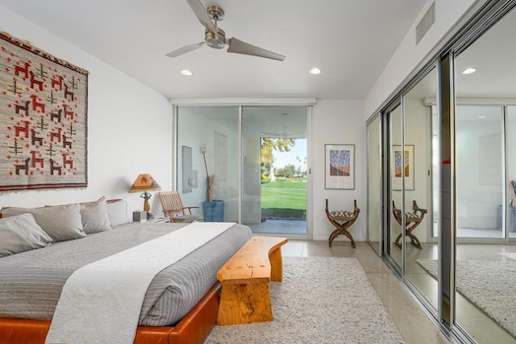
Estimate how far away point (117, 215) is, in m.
3.54
